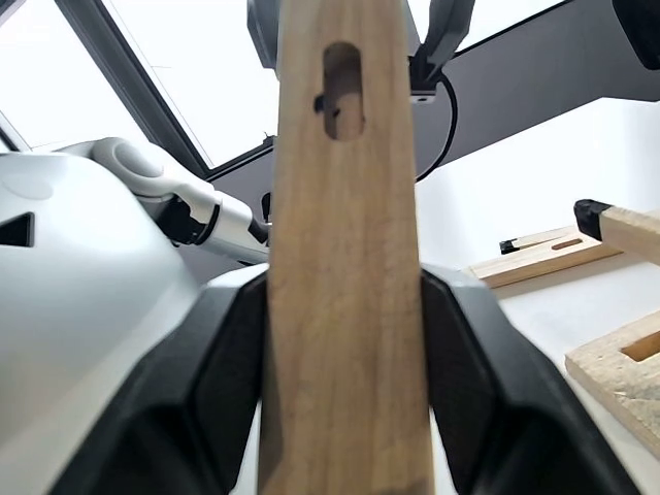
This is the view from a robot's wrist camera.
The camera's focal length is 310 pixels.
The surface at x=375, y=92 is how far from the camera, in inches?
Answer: The depth is 3.7 in.
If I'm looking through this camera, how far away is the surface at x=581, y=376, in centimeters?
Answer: Its depth is about 24.0 cm.
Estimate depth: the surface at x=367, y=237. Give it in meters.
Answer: Roughly 0.085 m from the viewpoint.
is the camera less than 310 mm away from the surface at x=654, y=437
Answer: Yes.
